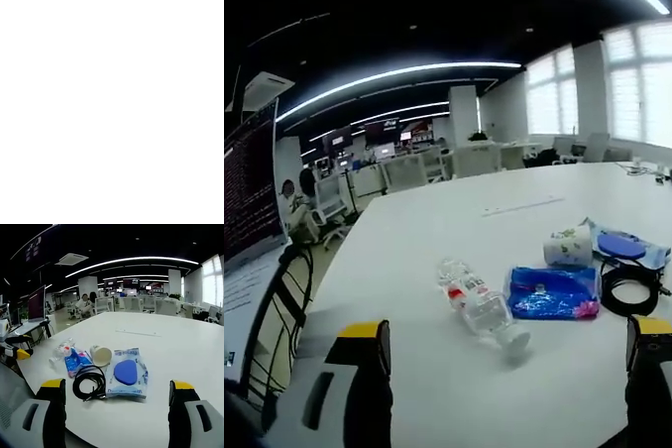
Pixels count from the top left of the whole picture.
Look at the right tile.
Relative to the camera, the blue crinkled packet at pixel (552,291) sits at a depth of 263 millimeters.
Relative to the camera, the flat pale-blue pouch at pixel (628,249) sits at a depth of 284 millimeters.
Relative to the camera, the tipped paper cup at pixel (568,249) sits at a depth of 290 millimeters.
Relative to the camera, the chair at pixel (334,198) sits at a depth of 2598 millimeters.
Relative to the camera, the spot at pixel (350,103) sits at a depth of 4588 millimeters.
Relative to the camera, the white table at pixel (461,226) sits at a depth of 558 millimeters.
